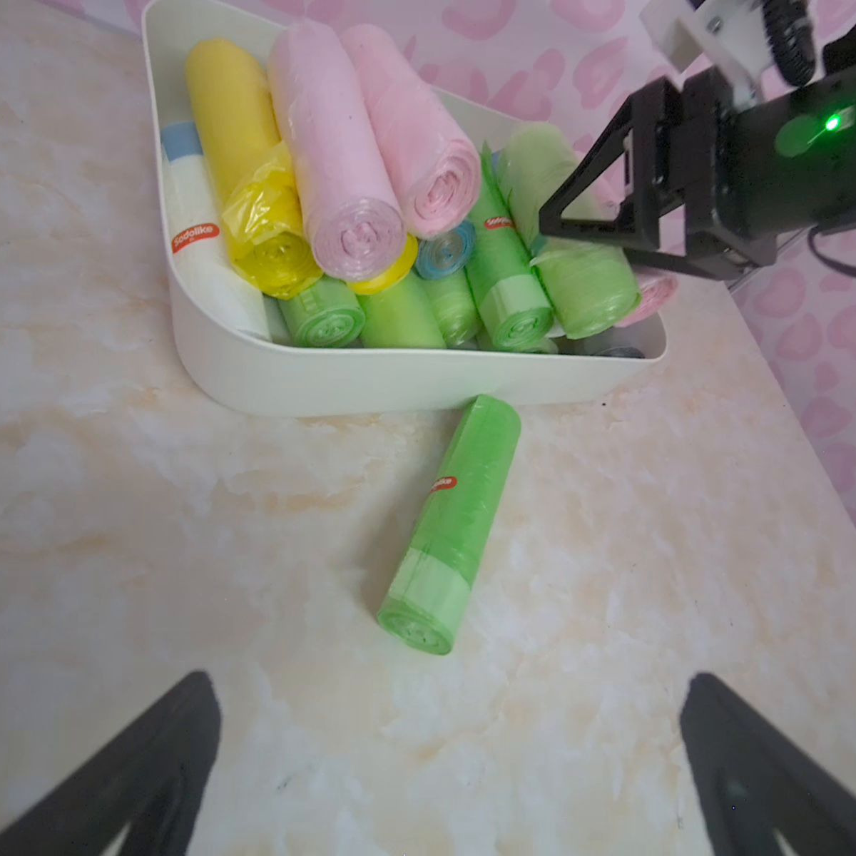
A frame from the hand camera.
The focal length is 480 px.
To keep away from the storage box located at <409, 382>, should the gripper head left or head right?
right
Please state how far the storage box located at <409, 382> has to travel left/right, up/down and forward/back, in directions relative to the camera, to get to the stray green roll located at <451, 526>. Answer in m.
right by 0.024 meters; down by 0.074 meters; back by 0.018 meters
